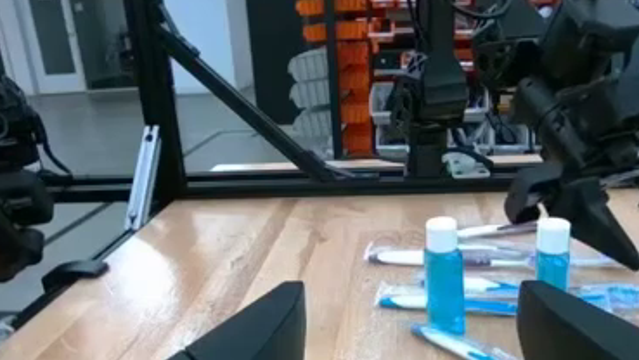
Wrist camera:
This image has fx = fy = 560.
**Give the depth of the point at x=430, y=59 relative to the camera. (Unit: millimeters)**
Approx. 677 mm

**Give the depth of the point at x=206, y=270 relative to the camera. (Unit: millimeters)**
Approx. 575 mm

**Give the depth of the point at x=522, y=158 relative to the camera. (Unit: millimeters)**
Approx. 813 mm

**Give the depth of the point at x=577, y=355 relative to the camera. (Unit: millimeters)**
Approx. 77 mm

